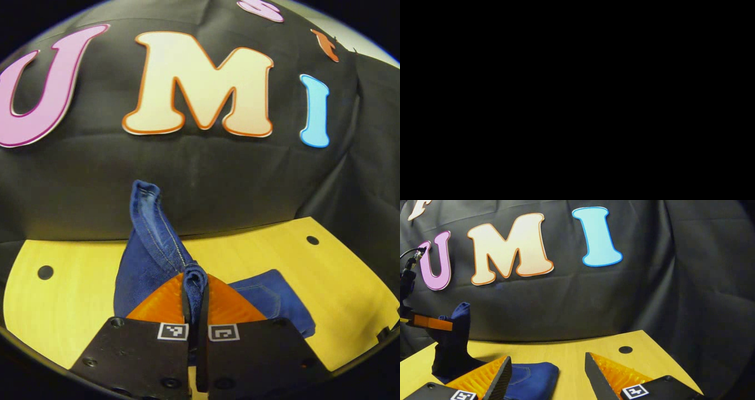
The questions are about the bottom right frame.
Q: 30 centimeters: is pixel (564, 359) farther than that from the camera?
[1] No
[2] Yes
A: [2]
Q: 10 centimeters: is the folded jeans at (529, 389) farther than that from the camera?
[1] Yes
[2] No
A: [1]
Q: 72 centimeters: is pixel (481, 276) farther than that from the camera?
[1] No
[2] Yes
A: [1]
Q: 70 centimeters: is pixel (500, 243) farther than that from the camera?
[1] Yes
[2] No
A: [2]
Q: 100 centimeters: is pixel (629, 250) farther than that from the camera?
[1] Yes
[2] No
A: [2]
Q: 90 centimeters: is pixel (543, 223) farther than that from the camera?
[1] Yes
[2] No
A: [2]
